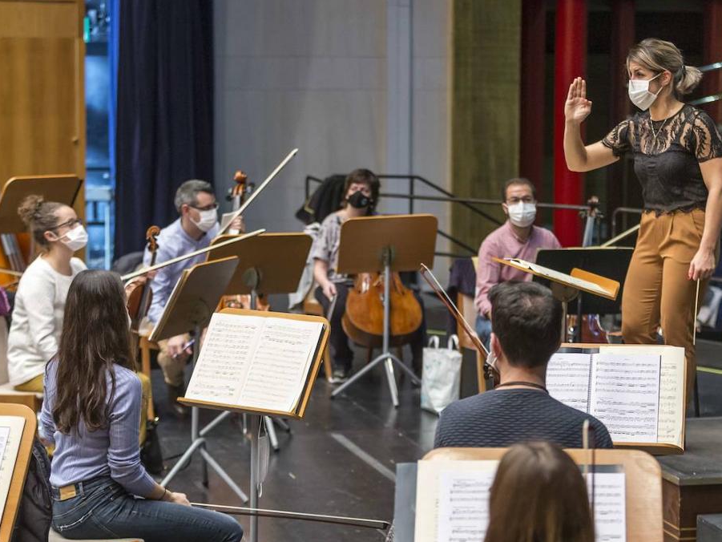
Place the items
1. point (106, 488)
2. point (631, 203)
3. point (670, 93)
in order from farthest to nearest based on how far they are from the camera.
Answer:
point (631, 203) > point (670, 93) > point (106, 488)

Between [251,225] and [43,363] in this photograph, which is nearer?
[43,363]

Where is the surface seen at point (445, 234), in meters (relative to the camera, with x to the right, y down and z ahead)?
(0.60, -0.26, 8.78)

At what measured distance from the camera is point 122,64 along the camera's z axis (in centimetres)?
874

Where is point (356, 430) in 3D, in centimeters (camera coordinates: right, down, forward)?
(-2, 73, 574)

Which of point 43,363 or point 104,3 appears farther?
point 104,3

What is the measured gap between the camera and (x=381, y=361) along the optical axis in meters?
6.28

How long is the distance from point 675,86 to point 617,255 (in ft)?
4.00

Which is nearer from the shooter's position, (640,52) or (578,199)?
(640,52)

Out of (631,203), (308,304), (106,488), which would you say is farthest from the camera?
(631,203)

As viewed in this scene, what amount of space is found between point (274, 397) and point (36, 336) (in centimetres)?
150

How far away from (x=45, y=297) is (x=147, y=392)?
51 cm

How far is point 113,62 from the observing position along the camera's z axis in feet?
30.4

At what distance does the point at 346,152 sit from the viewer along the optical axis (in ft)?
31.4

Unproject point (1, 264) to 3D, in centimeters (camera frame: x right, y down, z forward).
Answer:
(-172, -3, 599)

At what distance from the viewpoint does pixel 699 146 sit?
157 inches

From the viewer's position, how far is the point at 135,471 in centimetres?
315

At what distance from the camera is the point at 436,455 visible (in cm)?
239

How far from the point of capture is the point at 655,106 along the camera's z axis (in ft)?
13.4

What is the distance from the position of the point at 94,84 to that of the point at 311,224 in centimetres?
392

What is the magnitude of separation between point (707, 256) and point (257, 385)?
4.91 ft

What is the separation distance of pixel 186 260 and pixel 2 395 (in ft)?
4.12

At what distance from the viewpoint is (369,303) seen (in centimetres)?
629
